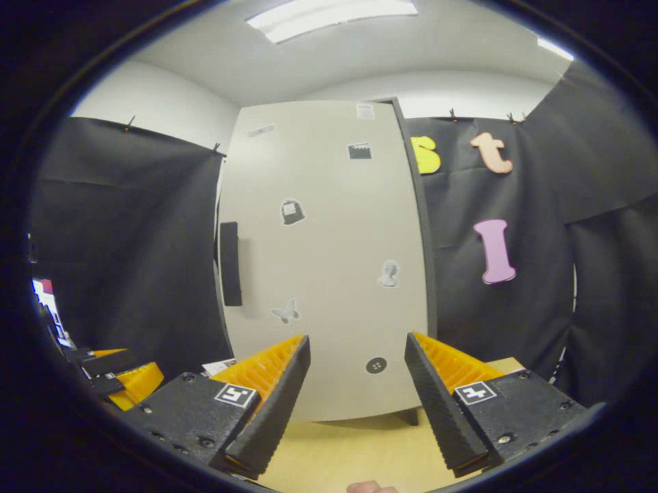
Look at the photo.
farther of pixel (207, 313) and pixel (311, 326) ... pixel (207, 313)
lens-to-pixel (447, 352) distance (centimetres) ... 10.0
pixel (487, 338) depth value (centimetres) ... 66.2
pixel (420, 381) distance from lens (centimetres) ... 9.7
